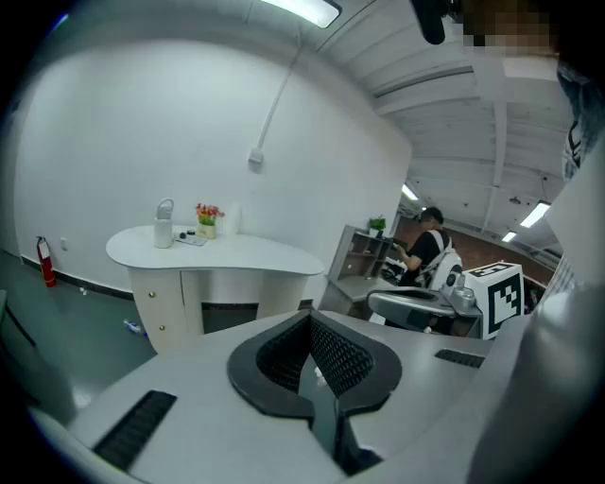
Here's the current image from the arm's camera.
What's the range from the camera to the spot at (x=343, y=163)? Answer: around 122.2 centimetres
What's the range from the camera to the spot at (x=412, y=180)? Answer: around 271.3 centimetres
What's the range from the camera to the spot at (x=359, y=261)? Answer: around 163.4 centimetres
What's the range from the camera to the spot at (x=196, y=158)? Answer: around 71.8 centimetres
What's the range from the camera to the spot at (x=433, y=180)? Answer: around 211.0 centimetres
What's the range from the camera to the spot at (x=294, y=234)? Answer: around 123.3 centimetres
